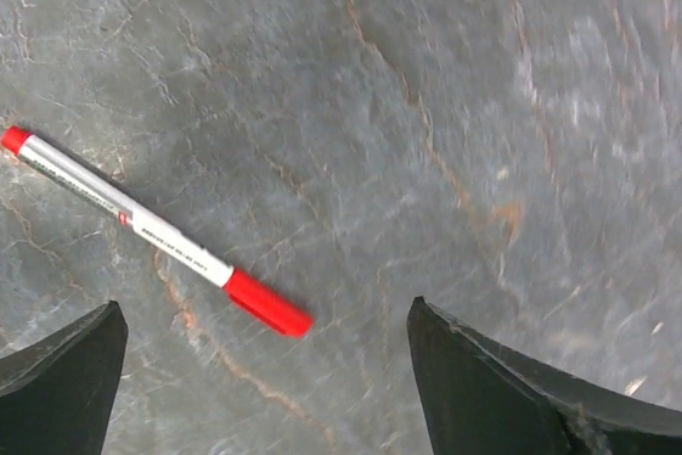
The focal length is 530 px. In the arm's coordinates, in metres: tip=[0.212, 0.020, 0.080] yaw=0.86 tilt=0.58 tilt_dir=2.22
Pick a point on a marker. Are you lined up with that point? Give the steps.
Marker: at (261, 302)
Spot straight below the gripper: (243, 237)
Error right in the image: about 0.007 m
Error up in the image: about -0.026 m
Image right, in the arm's axes = (cos(yaw), sin(yaw)) = (cos(0.86), sin(0.86)) = (0.652, 0.758)
Image up, in the arm's axes = (-sin(yaw), cos(yaw)) = (-0.758, 0.652)
Move = error right * image right + error up * image up = 0.007 * (0.652, 0.758) + (-0.026) * (-0.758, 0.652) = (0.024, -0.012) m
Target = tip + move = (0.212, 0.020) + (0.024, -0.012) = (0.236, 0.008) m
Distance to move = sqrt(0.024^2 + (-0.012)^2) = 0.027 m
Lined up (within 0.02 m)? 0.027 >= 0.02, so no
